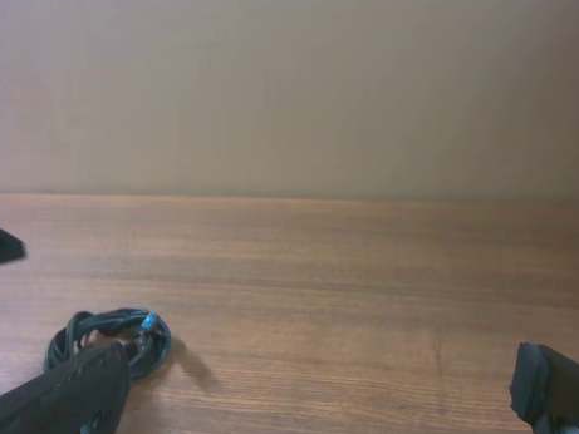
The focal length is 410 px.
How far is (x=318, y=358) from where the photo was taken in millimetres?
340

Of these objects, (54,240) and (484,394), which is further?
(54,240)

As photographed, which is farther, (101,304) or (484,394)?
(101,304)

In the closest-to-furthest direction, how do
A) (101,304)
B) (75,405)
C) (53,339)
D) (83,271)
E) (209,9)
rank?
1. (75,405)
2. (53,339)
3. (101,304)
4. (83,271)
5. (209,9)

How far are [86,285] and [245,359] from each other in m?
0.222

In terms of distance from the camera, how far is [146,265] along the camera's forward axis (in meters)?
0.492

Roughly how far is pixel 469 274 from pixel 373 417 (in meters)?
0.215

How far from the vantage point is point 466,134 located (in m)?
0.563

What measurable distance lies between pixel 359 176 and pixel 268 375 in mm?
371

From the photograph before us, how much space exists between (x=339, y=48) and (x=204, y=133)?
0.238 meters

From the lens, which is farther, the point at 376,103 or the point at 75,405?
the point at 376,103

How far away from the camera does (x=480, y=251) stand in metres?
0.468

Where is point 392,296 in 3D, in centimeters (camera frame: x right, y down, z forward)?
(10.5, 8.1, 40.5)

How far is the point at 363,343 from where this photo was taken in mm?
350

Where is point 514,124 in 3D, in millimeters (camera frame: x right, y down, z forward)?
(318, -131, 545)

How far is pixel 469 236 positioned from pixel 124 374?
1.596 ft

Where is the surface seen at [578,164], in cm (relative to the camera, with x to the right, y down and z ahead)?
(42.3, -7.6, 55.5)

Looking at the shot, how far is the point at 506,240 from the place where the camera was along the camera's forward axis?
1.599 feet

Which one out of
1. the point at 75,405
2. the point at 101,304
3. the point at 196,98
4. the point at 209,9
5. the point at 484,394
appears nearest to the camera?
the point at 75,405

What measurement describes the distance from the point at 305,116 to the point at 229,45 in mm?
141

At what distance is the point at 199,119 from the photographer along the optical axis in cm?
62.2

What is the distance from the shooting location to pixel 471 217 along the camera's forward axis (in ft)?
1.802

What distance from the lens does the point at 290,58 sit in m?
0.558
